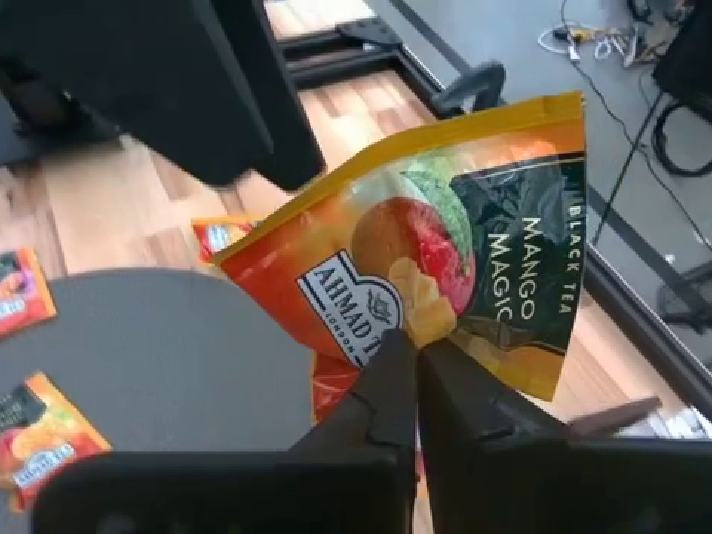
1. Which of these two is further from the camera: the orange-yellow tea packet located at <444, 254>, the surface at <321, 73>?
surface at <321, 73>
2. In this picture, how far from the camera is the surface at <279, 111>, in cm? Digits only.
11.5
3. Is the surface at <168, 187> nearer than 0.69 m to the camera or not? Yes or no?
Yes.
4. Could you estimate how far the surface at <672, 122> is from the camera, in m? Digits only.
1.899
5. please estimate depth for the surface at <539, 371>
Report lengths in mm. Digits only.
106
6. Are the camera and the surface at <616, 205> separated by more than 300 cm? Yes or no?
No.
